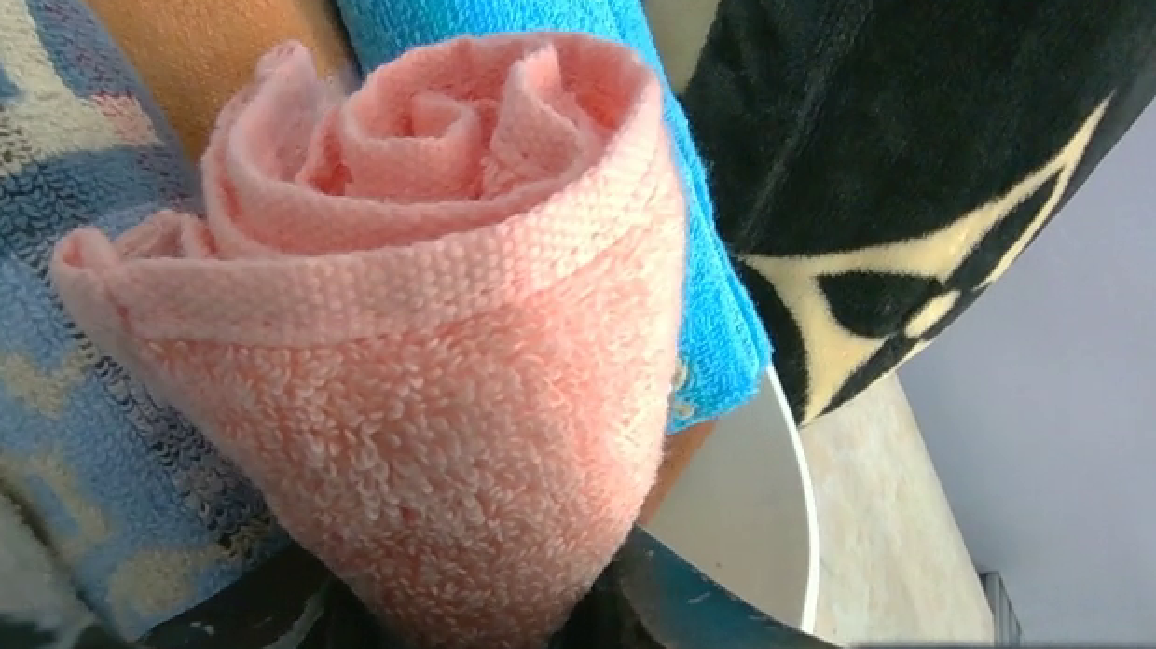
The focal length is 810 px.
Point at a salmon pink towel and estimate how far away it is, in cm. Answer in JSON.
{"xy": [403, 327], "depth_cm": 6.7}
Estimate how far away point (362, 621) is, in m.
0.086
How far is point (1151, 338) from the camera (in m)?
0.754
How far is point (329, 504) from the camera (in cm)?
7.8
